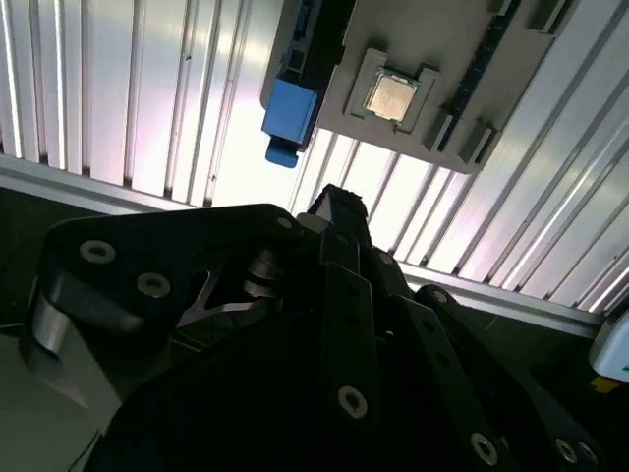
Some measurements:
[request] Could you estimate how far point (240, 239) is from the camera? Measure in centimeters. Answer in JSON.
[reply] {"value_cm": 10}
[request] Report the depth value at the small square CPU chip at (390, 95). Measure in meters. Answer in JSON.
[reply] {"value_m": 0.32}
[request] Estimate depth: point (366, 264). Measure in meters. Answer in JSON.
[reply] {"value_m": 0.13}
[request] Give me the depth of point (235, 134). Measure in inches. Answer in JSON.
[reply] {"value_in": 14}
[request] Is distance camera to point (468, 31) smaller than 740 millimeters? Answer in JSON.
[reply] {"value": true}
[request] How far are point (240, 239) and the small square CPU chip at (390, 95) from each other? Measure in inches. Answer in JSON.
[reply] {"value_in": 10}
